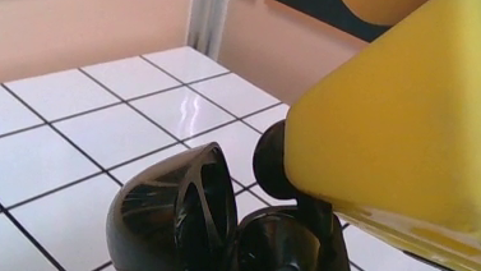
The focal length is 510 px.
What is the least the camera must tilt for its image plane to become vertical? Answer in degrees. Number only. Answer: 31
